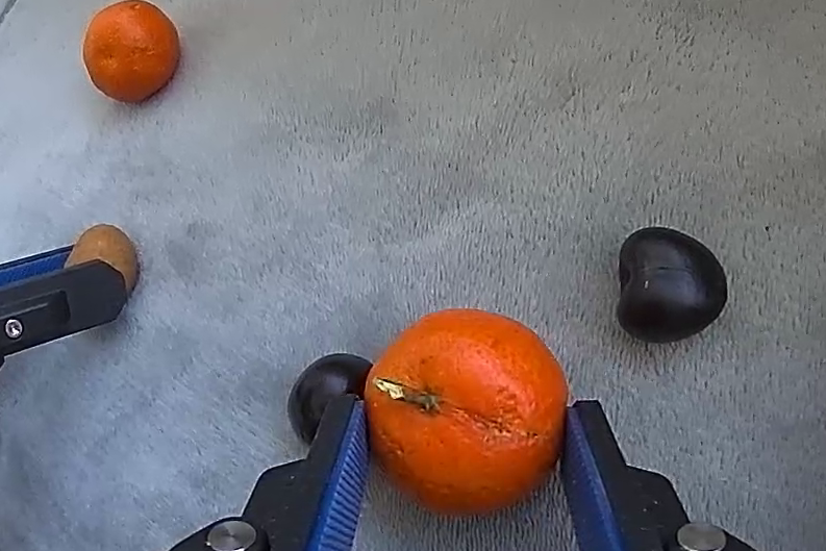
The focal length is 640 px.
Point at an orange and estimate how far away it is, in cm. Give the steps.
Position in the image: (468, 397)
Opposite edges: (396, 339), (539, 481)
Size in pixels = √((539 - 396)² + (481 - 339)²) = 202 px
Physical size ≈ 3.8 cm
Depth = focal length × physical size / size in pixels = 640 × 3.8 / 202 = 12.0 cm
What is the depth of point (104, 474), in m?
0.168
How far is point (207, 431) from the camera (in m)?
0.163
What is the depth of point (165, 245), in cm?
18.9
